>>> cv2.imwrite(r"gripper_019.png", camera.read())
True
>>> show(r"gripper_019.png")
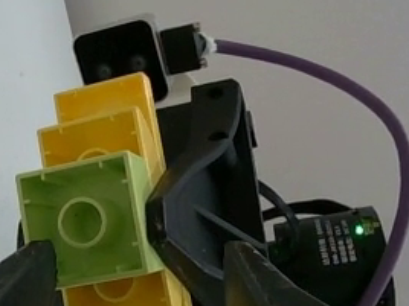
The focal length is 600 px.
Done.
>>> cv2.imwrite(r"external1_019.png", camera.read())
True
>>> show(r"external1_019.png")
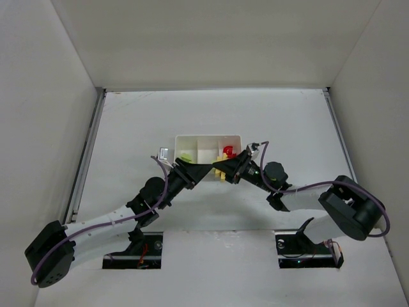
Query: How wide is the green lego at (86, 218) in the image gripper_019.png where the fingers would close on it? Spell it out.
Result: Three centimetres
